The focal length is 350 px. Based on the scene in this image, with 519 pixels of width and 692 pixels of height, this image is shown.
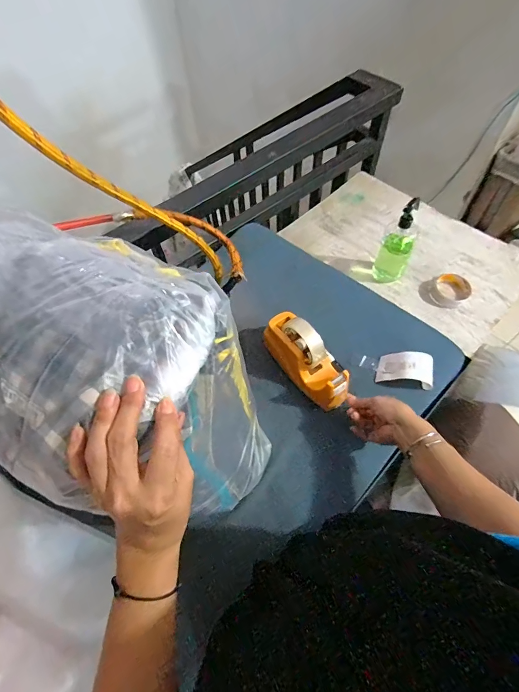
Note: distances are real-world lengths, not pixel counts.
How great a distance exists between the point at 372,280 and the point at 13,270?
761 mm

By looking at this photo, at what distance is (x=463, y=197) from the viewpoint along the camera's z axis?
2.034 metres

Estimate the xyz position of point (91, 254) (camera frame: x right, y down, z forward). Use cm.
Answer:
(-16.4, -8.9, 33.9)

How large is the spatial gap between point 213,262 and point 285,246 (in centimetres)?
23.6

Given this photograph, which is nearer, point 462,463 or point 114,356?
point 114,356

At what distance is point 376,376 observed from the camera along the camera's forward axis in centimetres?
65.8

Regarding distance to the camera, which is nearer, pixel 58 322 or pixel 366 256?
pixel 58 322

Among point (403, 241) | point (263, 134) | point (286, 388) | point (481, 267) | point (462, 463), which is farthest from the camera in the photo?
point (263, 134)

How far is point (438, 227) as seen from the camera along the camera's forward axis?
97.3cm

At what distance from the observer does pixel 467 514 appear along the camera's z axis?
0.404 metres

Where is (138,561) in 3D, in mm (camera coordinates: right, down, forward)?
(-98, 174, 269)

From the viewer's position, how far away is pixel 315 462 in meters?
0.594

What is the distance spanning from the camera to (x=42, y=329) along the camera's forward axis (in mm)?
282

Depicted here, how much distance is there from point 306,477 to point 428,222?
79.3 centimetres

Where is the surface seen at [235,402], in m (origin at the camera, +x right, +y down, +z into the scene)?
(-0.029, 0.066, 0.401)

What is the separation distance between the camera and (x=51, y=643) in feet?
1.378

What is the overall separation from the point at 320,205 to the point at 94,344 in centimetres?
90.1

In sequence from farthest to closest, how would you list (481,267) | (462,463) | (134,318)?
(481,267)
(462,463)
(134,318)

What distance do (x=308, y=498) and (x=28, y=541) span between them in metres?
0.432

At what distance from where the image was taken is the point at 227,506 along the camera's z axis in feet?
1.696

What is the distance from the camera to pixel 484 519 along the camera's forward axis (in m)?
0.391

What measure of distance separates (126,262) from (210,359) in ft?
0.430

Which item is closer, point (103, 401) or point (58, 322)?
point (103, 401)
